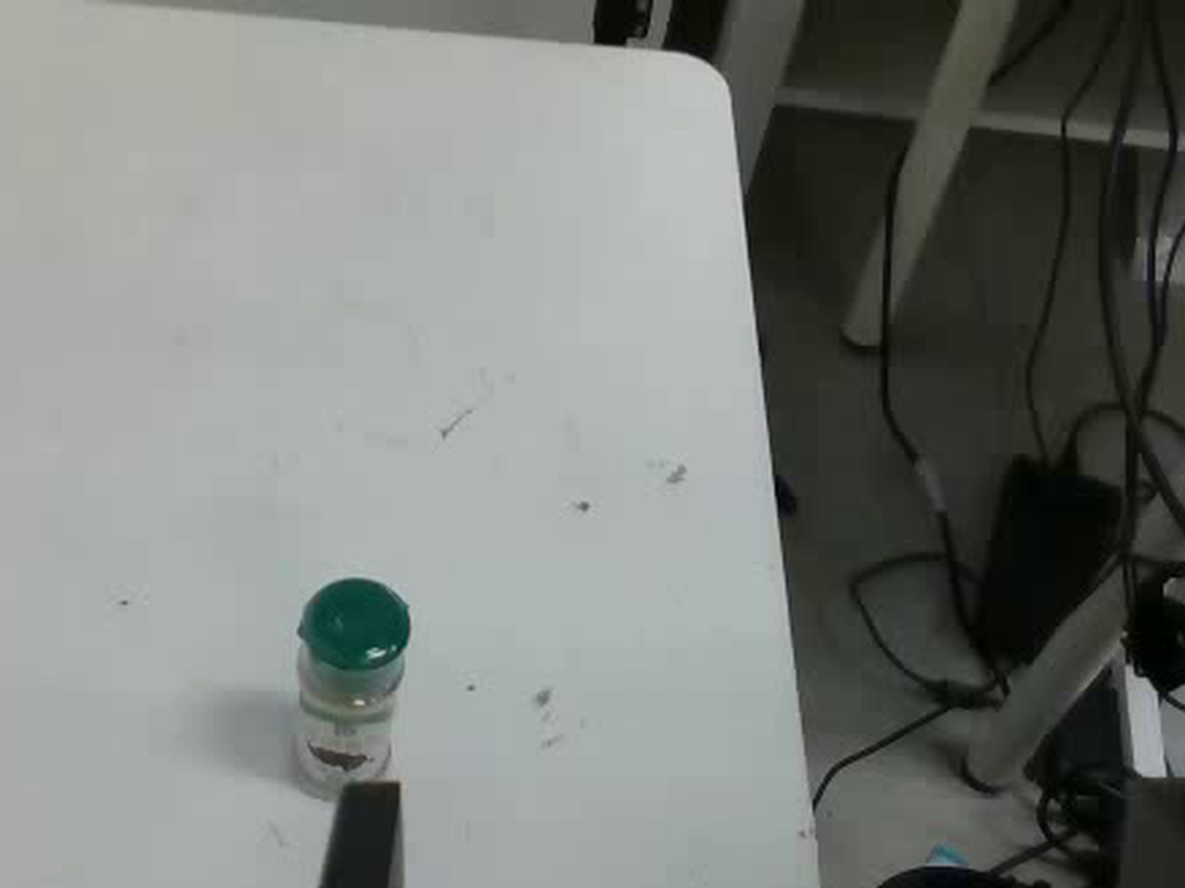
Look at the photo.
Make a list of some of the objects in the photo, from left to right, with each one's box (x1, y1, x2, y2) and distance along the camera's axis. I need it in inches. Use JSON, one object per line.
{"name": "glass bottle with green cap", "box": [297, 578, 410, 791], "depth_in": 21.7}
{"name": "black power adapter", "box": [974, 459, 1123, 664], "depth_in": 54.8}

